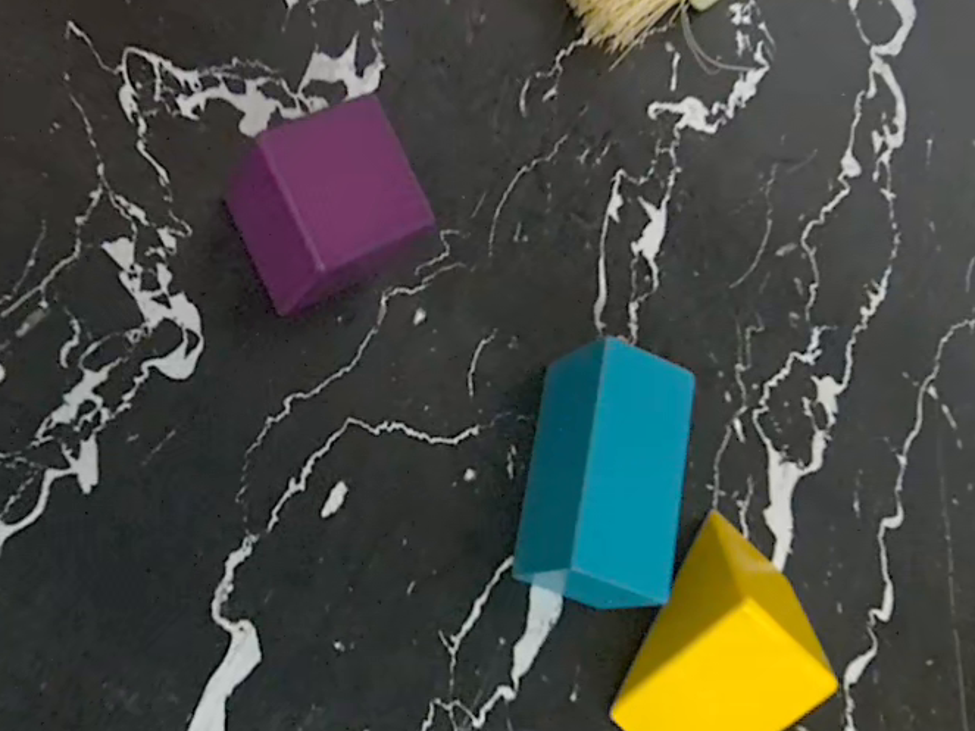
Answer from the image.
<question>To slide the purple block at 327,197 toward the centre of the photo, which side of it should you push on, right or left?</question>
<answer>left</answer>
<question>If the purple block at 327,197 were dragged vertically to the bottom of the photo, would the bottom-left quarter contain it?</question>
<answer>yes</answer>
